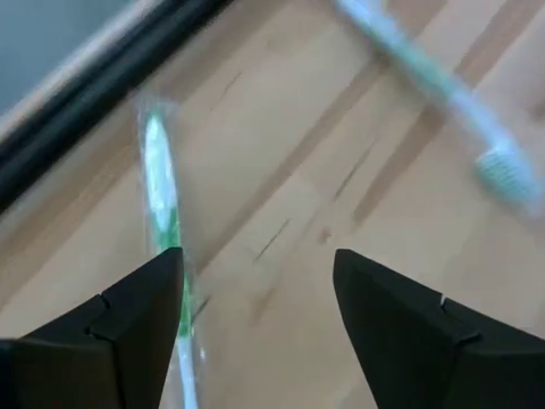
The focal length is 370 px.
Query: In this image, how far are the gripper's fingertips from the toothbrush at (x=505, y=174)?
[A] 15.5 centimeters
[B] 3.0 centimeters
[C] 5.2 centimeters
[D] 9.0 centimeters
Result: [A]
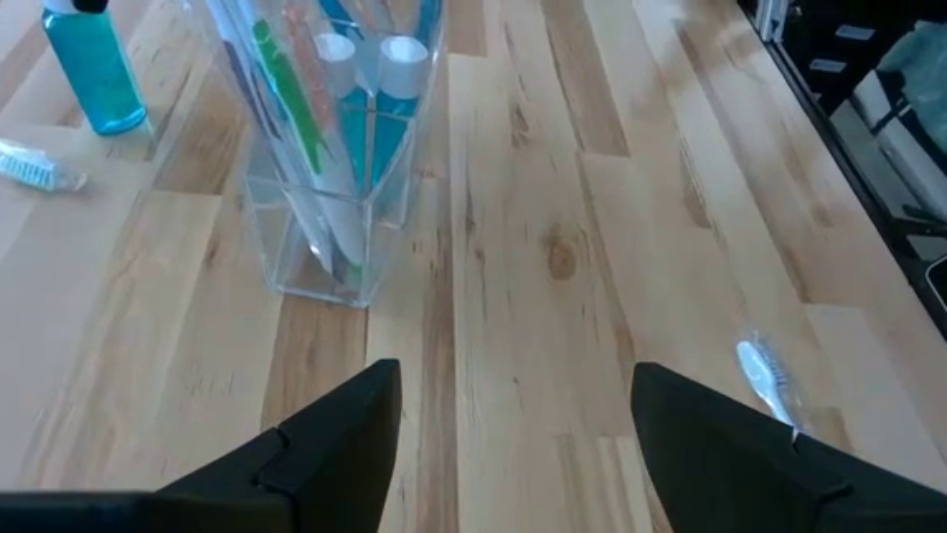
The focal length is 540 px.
Query: In this image, how far are the gripper's fingertips from the plastic-wrapped toothbrush at (x=23, y=164)?
[A] 14.7 centimeters
[B] 65.5 centimeters
[C] 31.1 centimeters
[D] 7.0 centimeters
Result: [C]
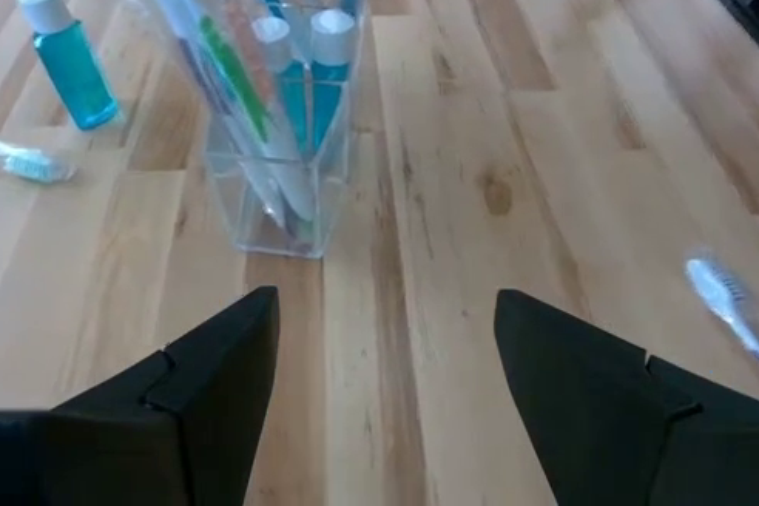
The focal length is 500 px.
Query: In this image, how far are the gripper's fingertips from the toothbrush at (x=728, y=298)?
[A] 53.5 centimeters
[B] 114.4 centimeters
[C] 25.0 centimeters
Result: [C]
